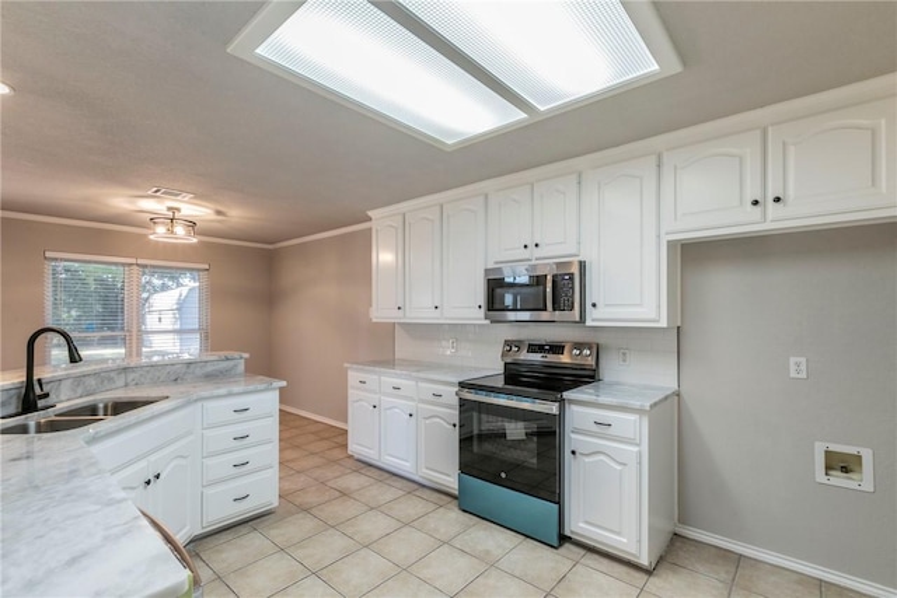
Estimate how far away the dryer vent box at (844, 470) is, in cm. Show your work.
Edges: (814, 466), (873, 466)
Real size ≈ 30.0 cm
Size in pixels = 873 - 814 = 59 px
Focal length ≈ 420 px
Distance from the camera = focal length * real size / size in pixels = 420 * 30.0 / 59 = 213.6 cm
